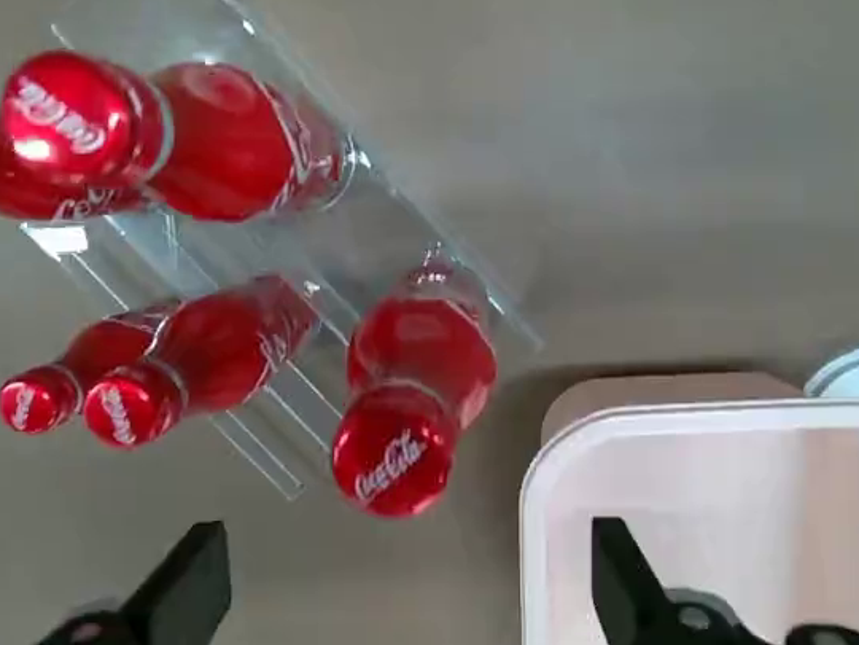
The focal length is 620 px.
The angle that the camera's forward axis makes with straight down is 14 degrees.
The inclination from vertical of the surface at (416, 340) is 15 degrees.
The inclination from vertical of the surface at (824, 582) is 3 degrees.
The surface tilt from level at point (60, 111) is 5 degrees.
